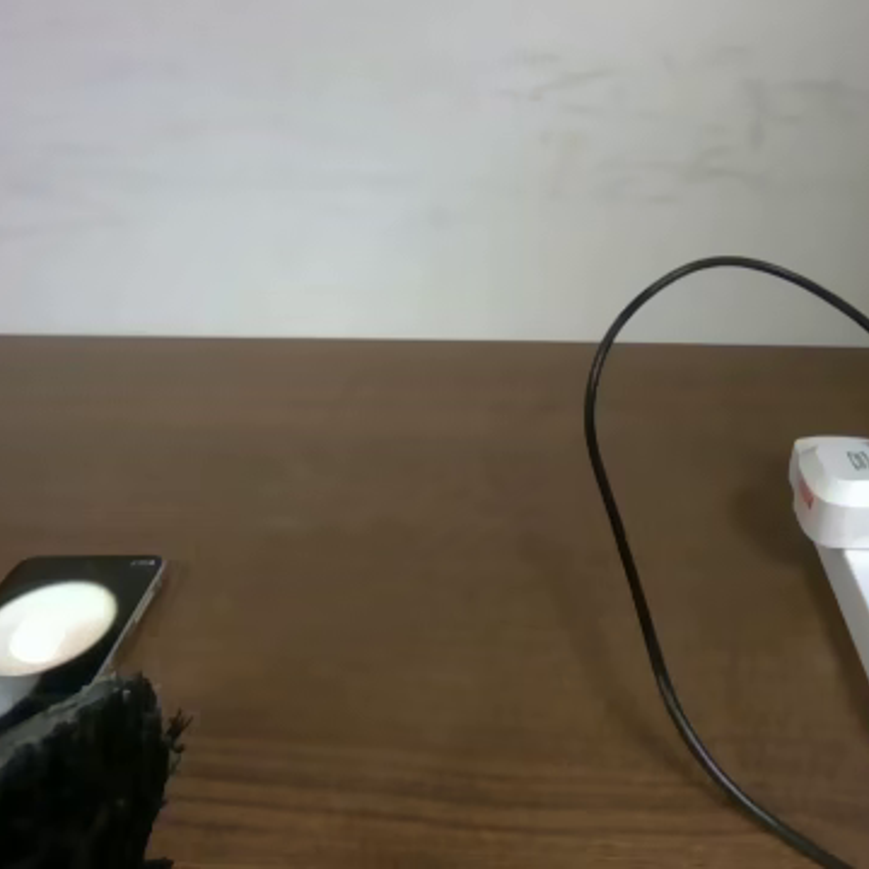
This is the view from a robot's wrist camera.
> How far apart are the jaw tips and the phone at (42, 638)? Roughly is fine. Don't use digits.
Thirty-two centimetres.
